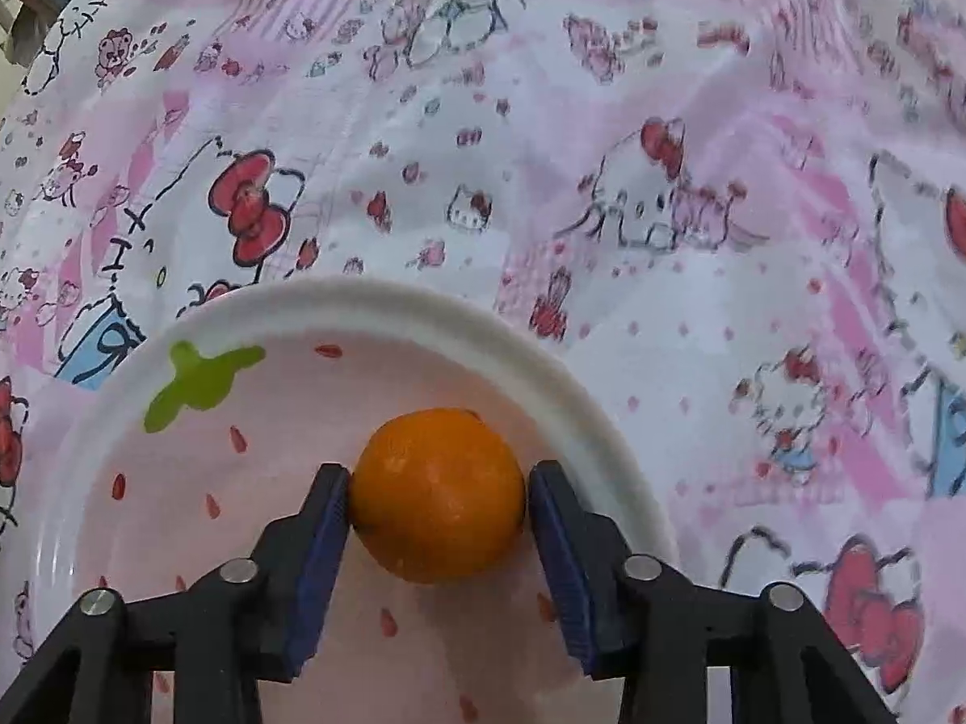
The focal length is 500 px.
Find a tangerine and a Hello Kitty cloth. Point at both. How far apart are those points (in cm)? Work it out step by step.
Tangerine: at (439, 489), depth ≈ 10.5 cm
Hello Kitty cloth: at (789, 183), depth ≈ 14.6 cm
Difference in the image plane ≈ 16.1 cm
Depth difference = 14.6 − 10.5 = 4.1 cm
Total distance = √(difference in the image plane² + depth difference²) = √(16.1² + 4.1²) = 16.6 cm
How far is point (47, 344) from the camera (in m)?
0.175
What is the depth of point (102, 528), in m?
0.139
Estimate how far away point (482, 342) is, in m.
0.137
